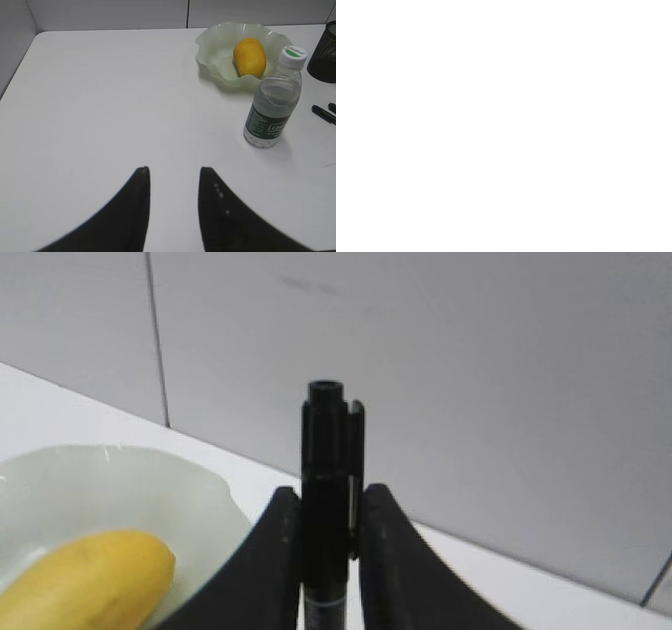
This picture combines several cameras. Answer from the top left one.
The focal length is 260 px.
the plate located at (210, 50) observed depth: 0.586 m
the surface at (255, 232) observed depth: 0.069 m
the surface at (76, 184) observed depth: 0.375 m
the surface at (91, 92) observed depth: 0.512 m
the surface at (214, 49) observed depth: 0.596 m
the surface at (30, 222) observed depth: 0.338 m
